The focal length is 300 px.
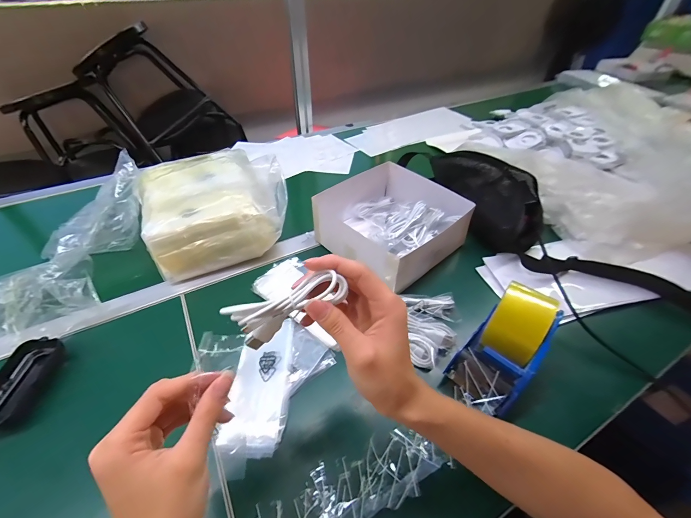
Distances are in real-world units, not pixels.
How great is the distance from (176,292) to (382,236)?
36.2cm

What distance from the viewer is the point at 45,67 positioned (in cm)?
151.2

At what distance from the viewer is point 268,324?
0.809ft

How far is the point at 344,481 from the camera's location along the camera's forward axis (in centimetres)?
32.0

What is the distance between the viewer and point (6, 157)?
66.92 inches

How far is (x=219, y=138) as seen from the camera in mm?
1542

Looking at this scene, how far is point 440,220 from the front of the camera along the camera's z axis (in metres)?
0.536

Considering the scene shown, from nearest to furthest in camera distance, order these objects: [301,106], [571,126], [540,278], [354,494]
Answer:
[354,494] → [540,278] → [571,126] → [301,106]

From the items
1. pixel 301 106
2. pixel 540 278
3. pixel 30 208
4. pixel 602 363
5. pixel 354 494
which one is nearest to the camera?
pixel 354 494

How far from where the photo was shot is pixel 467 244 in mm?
589

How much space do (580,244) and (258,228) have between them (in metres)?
0.578

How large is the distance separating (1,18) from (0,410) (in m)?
1.966

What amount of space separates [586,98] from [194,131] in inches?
62.01

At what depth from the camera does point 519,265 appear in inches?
20.31

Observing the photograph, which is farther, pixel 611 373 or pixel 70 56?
pixel 70 56

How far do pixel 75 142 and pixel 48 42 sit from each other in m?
0.674

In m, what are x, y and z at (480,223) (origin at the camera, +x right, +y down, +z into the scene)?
(0.256, -0.068, 0.579)

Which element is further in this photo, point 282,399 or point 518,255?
point 518,255

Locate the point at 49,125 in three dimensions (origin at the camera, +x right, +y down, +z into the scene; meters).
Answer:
(-1.318, -0.598, 1.359)

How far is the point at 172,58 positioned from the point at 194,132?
318mm

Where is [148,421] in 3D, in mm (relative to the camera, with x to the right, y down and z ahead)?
(-137, 113, 212)

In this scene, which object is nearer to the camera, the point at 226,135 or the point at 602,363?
the point at 602,363

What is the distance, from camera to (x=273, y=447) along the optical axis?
0.336m
